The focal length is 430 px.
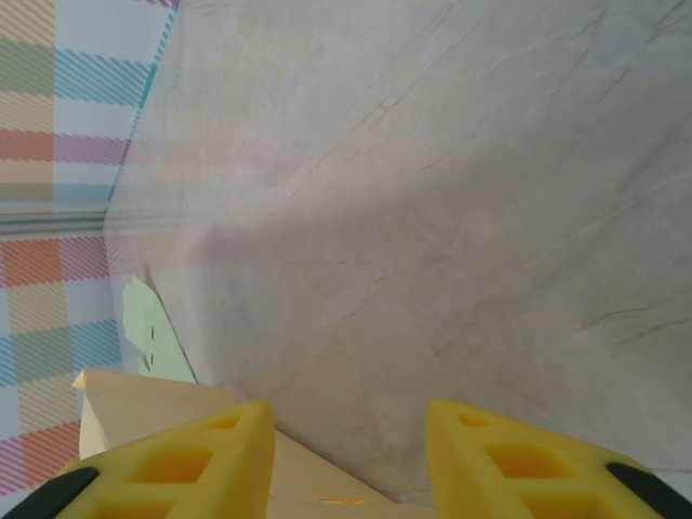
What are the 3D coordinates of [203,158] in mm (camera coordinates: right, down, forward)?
(-104, -78, 322)

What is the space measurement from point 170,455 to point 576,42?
0.126 metres

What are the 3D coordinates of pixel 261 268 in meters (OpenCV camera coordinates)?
(-0.049, 0.005, 0.261)

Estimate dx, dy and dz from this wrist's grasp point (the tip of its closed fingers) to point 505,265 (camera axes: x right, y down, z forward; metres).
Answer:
(0.047, -0.034, 0.033)

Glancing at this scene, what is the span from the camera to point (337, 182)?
0.618 feet

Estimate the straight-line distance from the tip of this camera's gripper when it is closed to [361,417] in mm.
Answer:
105

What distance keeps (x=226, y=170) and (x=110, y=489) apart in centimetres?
25.3

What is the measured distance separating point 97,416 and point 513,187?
215 mm

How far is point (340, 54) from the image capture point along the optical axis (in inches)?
7.00

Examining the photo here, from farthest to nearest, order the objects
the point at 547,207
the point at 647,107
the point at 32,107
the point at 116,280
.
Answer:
the point at 116,280 > the point at 32,107 > the point at 547,207 > the point at 647,107

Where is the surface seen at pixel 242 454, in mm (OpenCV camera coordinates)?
(-16, 32, 69)

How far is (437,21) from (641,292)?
0.331 ft

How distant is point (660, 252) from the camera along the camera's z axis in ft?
0.307

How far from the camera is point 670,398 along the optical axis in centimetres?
9.5

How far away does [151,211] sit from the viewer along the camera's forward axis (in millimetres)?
476

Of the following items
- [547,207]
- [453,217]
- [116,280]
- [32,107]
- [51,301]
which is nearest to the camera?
[547,207]

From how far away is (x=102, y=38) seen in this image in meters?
0.403

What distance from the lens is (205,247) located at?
13.28 inches

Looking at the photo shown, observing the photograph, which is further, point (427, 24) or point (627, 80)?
point (427, 24)

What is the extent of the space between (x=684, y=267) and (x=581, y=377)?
1.46 inches

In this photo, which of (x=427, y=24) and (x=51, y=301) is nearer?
(x=427, y=24)

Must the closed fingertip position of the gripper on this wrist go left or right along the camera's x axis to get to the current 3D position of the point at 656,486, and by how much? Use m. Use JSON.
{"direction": "right", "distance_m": 0.041}

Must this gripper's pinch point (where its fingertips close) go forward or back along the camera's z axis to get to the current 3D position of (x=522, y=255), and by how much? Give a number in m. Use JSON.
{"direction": "forward", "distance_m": 0.028}

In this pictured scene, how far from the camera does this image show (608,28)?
9.8 cm

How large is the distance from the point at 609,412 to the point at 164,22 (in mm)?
460

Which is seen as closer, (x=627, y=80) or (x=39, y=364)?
(x=627, y=80)

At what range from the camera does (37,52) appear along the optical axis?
1.327 ft
